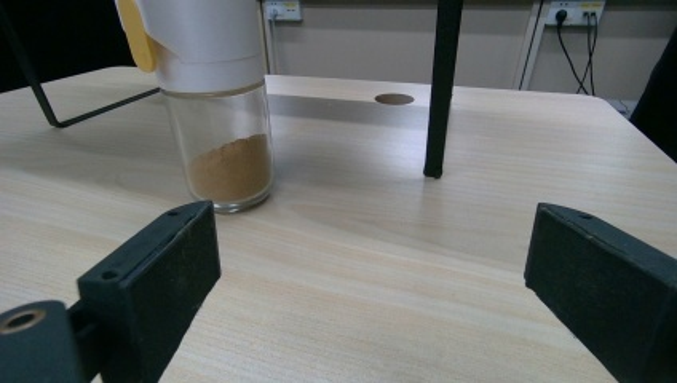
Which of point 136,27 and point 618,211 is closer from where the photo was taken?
point 136,27

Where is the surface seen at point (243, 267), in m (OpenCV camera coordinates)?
(-0.058, 0.046, 0.213)

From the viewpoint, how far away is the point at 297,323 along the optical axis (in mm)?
179

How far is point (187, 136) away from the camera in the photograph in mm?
235

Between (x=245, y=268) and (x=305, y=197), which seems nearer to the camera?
(x=245, y=268)

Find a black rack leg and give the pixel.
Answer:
(439,88)

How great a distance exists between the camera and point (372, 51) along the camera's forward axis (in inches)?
56.28

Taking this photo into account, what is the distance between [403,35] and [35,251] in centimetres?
138.5

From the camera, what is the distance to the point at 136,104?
482mm

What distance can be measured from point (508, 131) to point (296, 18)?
129.6cm

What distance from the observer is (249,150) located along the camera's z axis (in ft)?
0.810

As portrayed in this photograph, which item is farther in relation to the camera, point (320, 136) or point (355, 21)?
point (355, 21)

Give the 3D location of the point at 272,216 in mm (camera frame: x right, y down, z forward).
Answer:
(-48, 17, 259)

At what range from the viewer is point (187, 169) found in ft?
0.832

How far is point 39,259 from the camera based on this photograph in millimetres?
218

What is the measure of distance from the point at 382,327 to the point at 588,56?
1477 millimetres

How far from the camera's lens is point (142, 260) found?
63mm

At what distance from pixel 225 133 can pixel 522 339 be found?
210 mm
